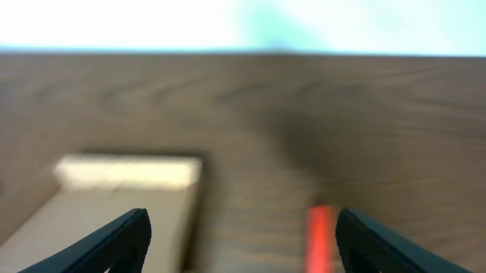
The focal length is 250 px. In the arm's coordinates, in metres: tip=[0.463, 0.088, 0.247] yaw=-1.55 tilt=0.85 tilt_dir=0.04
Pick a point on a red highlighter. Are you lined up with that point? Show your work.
Red highlighter: pixel (320, 230)
Spot straight below the gripper: (246, 240)
Offset right in the picture ~ 0.091 m
Offset up in the picture ~ 0.011 m
Picture right, in the arm's axes = (cos(yaw), sin(yaw)) = (cos(-1.55), sin(-1.55)) = (0.021, -1.000)
Picture up, in the arm's axes = (-sin(yaw), cos(yaw)) = (1.000, 0.021)
Move = offset right * picture right + offset up * picture up = 0.091 * (0.021, -1.000) + 0.011 * (1.000, 0.021) = (0.013, -0.091) m
Goal = tip + move = (0.463, 0.088) + (0.013, -0.091) = (0.476, -0.003) m
Length of the move = sqrt(0.013**2 + (-0.091)**2) = 0.092 m
Lined up (within 0.02 m)? 0.092 >= 0.02, so no
